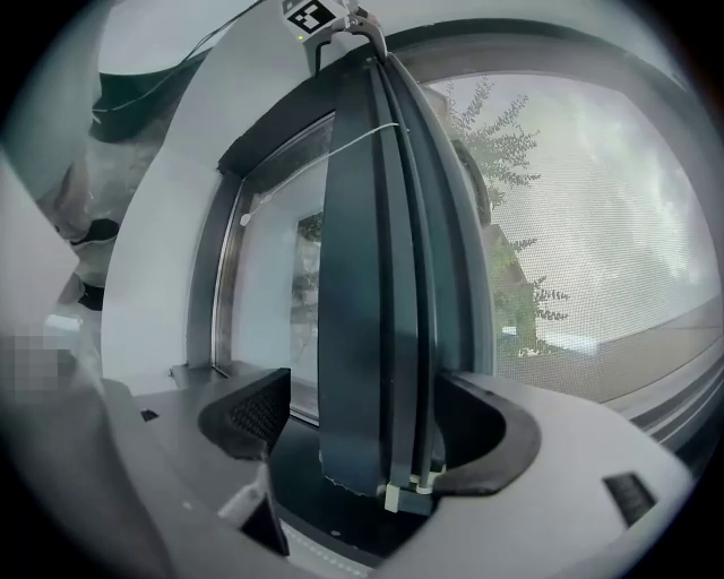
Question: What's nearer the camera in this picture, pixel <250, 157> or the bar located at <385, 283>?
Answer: bar located at <385, 283>

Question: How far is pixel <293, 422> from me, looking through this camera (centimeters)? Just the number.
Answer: 22.0

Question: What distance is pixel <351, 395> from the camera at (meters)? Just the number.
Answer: 0.121

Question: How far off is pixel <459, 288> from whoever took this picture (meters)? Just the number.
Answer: 0.094

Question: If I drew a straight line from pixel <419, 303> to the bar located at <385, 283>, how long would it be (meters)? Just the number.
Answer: 0.030

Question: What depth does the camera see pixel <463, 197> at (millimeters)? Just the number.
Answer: 99

